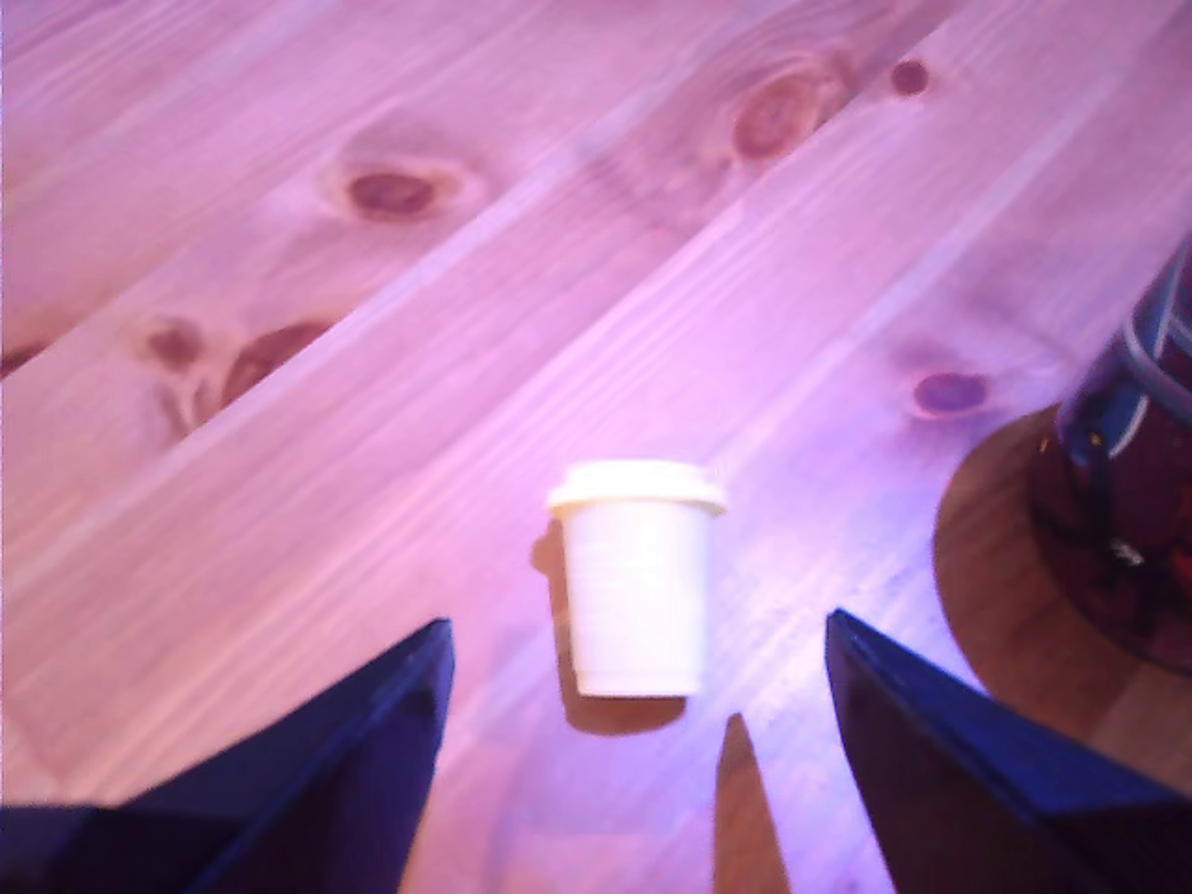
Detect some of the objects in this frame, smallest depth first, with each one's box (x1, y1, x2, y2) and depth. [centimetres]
- dark glass jar: [1030, 237, 1192, 672]; 15.2 cm
- white paper cup: [549, 460, 726, 697]; 15.8 cm

